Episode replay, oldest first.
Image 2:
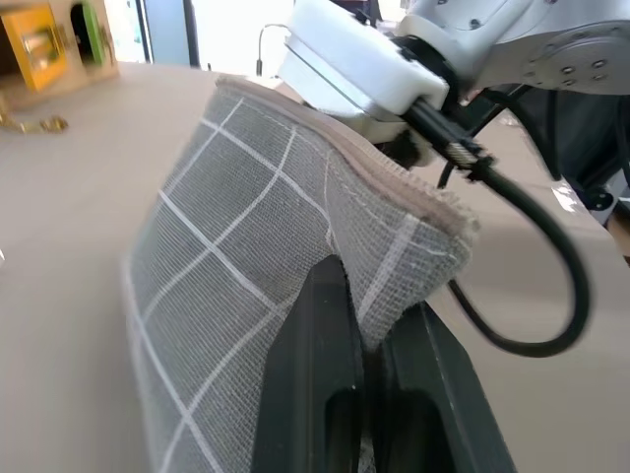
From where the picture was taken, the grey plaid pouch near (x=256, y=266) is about 12 cm away.
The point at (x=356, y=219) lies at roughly 7 cm from the camera.
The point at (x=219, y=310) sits 11 cm from the camera.
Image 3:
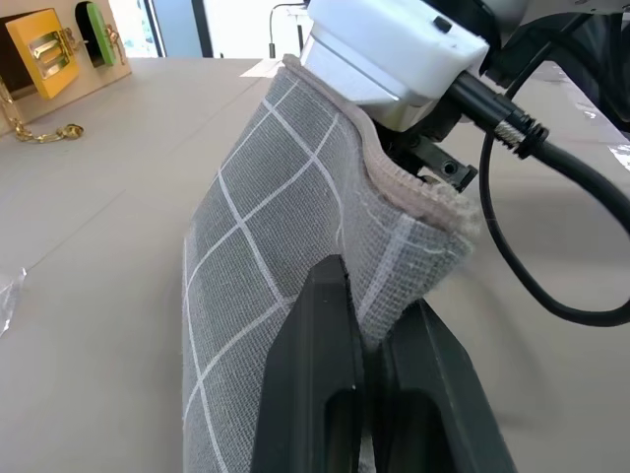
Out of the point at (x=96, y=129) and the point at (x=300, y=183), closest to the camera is the point at (x=300, y=183).
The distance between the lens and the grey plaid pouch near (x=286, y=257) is 11 cm.
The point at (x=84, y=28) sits 49 cm from the camera.
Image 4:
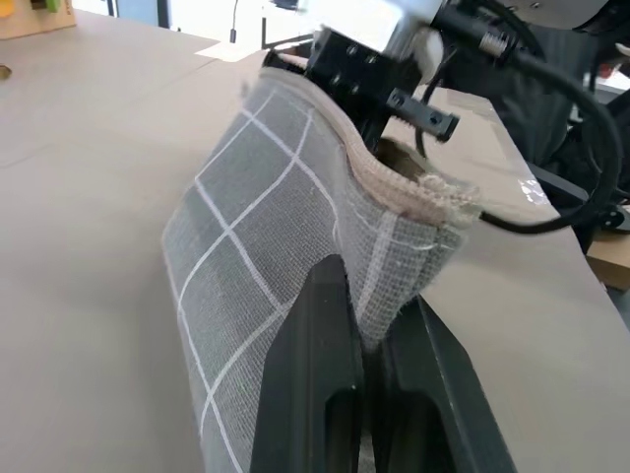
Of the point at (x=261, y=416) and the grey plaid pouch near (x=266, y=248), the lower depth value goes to the point at (x=261, y=416).
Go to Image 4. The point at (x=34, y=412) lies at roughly 13 cm from the camera.
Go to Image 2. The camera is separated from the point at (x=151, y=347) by 14 cm.
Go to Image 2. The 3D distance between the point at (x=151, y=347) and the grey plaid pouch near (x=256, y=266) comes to 6 cm.
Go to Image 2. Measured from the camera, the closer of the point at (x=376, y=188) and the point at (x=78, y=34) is the point at (x=376, y=188).
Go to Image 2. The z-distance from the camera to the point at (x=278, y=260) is 11 cm.
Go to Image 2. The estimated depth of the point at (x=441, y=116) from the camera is 12 cm.
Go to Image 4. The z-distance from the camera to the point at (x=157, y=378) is 15 cm.
